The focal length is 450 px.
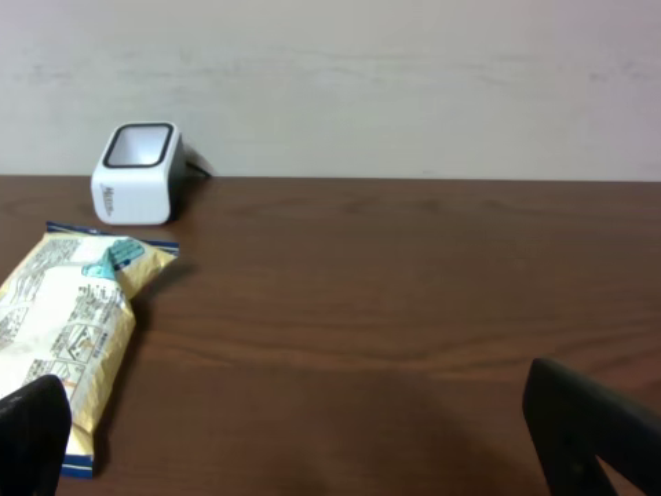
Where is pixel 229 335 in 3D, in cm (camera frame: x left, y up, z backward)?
(8.0, -6.9, -34.5)

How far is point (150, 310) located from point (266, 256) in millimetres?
124

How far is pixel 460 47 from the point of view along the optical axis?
20.59 inches

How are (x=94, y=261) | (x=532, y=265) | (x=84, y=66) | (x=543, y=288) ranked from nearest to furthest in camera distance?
1. (x=94, y=261)
2. (x=543, y=288)
3. (x=532, y=265)
4. (x=84, y=66)

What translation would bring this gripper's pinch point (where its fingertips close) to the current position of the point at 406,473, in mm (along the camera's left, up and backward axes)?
(-52, -92, -161)

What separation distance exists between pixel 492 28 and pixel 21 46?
1.864 ft

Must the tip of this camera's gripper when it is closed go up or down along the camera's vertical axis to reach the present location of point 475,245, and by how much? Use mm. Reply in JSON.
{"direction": "up", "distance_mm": 37}

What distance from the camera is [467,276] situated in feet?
1.380

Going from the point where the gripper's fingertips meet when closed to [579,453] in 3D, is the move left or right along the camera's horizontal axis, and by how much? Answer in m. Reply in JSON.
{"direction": "right", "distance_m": 0.055}

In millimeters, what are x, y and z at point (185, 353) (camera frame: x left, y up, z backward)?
(109, -79, -326)

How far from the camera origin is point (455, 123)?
569mm

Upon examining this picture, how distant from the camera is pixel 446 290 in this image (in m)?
0.401

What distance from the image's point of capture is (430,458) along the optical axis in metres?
0.264

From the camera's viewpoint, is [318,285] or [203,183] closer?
[318,285]

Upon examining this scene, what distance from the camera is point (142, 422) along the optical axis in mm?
275

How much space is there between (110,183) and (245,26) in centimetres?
23.9

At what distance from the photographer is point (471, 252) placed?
0.453 metres

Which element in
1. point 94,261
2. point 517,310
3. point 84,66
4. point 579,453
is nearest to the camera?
point 579,453

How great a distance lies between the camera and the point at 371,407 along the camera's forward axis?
29.3cm

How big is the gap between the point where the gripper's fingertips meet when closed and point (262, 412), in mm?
207

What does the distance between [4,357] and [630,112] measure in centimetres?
67.5

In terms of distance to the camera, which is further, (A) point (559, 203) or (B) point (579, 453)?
(A) point (559, 203)

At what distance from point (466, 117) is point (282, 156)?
0.769ft

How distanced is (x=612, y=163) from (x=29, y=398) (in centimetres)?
67.4

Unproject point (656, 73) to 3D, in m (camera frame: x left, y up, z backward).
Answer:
(-0.366, 0.197, -0.539)

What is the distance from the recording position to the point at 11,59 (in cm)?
53.1

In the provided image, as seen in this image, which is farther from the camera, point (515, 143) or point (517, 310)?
point (515, 143)
